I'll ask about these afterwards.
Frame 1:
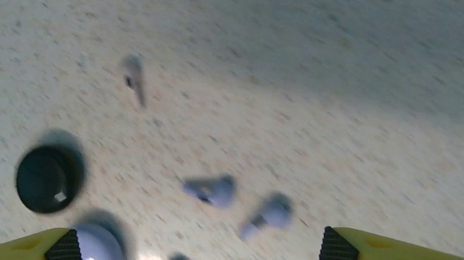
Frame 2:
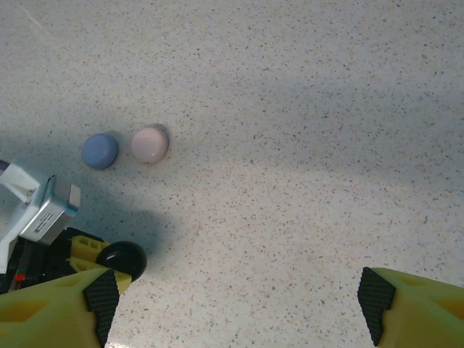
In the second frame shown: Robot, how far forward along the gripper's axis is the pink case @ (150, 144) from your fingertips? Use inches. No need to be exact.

11 in.

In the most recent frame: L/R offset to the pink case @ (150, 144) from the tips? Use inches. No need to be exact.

Left: 4 in.

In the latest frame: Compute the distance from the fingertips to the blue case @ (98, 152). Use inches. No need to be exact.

13 in.

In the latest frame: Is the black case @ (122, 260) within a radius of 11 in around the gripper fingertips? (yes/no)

Yes.

